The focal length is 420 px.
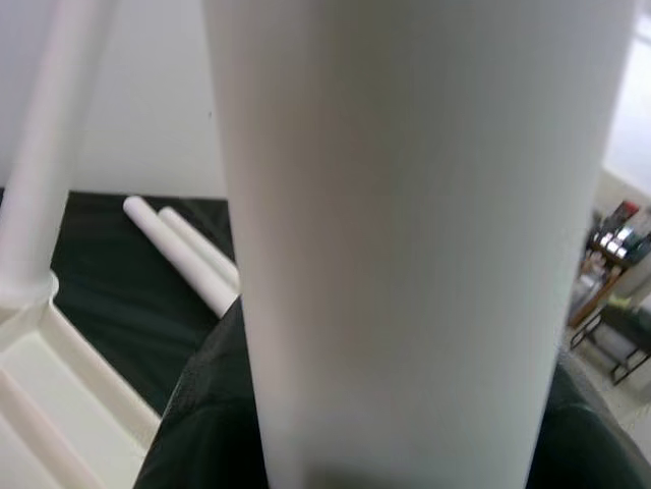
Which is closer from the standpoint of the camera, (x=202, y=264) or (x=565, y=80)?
(x=565, y=80)

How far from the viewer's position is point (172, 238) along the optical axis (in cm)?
66.2

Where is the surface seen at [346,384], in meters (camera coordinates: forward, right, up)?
(0.059, 0.002, -0.020)

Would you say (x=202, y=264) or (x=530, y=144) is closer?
(x=530, y=144)

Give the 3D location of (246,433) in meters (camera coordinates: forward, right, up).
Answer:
(0.061, -0.012, -0.028)

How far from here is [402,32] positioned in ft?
0.143

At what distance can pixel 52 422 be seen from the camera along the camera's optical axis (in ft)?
1.151

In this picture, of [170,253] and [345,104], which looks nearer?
[345,104]

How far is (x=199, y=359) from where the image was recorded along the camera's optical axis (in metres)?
0.068

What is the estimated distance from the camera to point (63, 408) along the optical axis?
0.364m

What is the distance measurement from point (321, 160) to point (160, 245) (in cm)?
66.4

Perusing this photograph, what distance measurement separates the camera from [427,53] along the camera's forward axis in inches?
1.73

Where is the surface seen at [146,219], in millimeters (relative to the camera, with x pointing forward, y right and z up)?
(670, -295, 37)

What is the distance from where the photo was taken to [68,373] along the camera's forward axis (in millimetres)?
392

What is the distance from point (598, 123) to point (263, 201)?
0.144 ft

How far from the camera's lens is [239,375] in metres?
0.065

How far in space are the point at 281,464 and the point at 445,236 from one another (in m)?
0.042

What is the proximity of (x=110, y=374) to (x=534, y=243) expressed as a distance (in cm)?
43.2

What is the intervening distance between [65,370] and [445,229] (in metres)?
0.451

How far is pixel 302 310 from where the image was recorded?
5.8 cm
